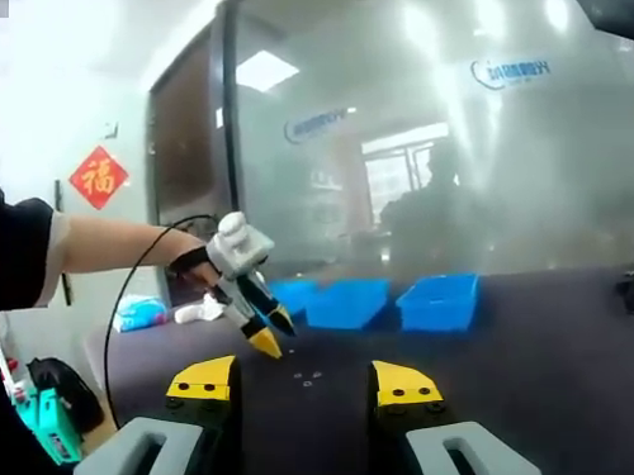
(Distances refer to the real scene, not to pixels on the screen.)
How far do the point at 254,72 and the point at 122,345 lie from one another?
3.505 feet

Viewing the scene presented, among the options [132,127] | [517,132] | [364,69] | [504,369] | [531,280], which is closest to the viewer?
[504,369]

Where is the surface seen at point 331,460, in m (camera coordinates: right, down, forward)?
(0.013, 0.172, 0.154)

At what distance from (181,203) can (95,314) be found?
3.158 feet

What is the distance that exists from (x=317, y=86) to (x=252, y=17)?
627mm

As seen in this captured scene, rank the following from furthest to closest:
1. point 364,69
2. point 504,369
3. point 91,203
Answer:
point 91,203 > point 364,69 > point 504,369

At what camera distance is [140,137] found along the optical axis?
5.104 ft

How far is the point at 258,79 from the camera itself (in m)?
0.943

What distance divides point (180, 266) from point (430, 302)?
0.360 meters

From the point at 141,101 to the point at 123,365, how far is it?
202.7cm

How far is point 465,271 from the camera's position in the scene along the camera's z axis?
0.617 metres

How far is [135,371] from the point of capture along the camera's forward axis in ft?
1.015

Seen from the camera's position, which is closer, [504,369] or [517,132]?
[504,369]

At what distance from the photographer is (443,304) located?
1.146 ft

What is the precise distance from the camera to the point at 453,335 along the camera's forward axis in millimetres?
330

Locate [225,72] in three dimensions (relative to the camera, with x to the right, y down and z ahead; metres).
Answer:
(-0.427, -0.776, 1.038)

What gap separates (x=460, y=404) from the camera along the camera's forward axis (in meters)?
0.183

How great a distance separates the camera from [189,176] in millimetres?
1397

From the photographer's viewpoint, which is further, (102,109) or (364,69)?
(102,109)

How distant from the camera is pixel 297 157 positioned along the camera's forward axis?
0.877 m

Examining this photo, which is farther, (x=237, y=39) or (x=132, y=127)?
(x=132, y=127)

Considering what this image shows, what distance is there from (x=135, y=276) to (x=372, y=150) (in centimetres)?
166.2

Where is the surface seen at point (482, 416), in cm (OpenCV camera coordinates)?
(14.1, 15.0, 15.7)
